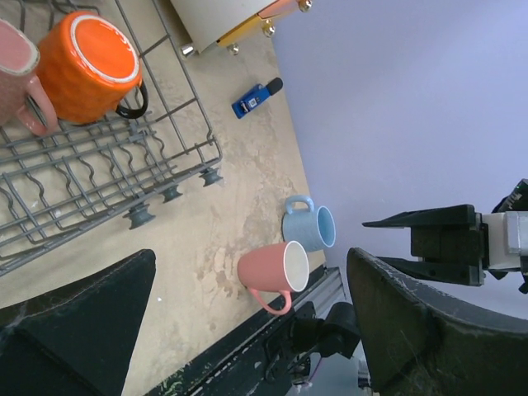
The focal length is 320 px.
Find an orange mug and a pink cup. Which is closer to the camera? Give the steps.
Orange mug: pixel (88, 69), depth ≈ 29.6 cm
Pink cup: pixel (277, 267), depth ≈ 50.1 cm
Depths: 29.6 < 50.1
Answer: orange mug
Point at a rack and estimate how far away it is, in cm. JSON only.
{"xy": [76, 177], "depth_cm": 36.1}
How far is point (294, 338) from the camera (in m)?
0.61
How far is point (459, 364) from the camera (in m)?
0.06
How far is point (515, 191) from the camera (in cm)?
38.2
